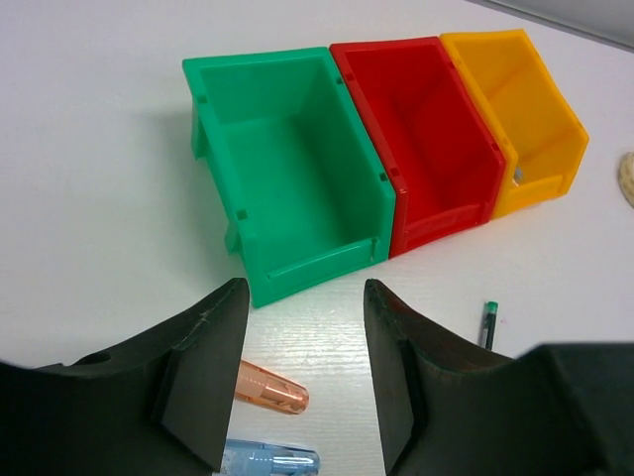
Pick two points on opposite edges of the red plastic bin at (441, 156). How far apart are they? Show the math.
Physical span: about 17.8 cm
Edges: (398, 41), (454, 232)
Span in the image = sqrt((454 - 398)^2 + (232 - 41)^2) = 199 px
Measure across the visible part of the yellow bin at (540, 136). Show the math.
Physical span: about 17.8 cm
Edges: (498, 32), (547, 199)
Span in the image = sqrt((547 - 498)^2 + (199 - 32)^2) = 174 px
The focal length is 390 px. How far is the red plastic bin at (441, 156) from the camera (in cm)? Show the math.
Depth = focal length * physical span / span in the image = 390 * 17.8 / 199 = 34.9 cm
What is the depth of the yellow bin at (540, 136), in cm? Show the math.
Depth = focal length * physical span / span in the image = 390 * 17.8 / 174 = 39.9 cm
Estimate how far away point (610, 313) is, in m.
0.422
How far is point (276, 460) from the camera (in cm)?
27.2
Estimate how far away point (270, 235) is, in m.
0.332
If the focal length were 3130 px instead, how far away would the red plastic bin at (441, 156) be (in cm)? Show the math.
Depth = focal length * physical span / span in the image = 3130 * 17.8 / 199 = 280.0 cm
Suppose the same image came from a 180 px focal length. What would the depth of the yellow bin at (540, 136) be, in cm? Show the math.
Depth = focal length * physical span / span in the image = 180 * 17.8 / 174 = 18.4 cm
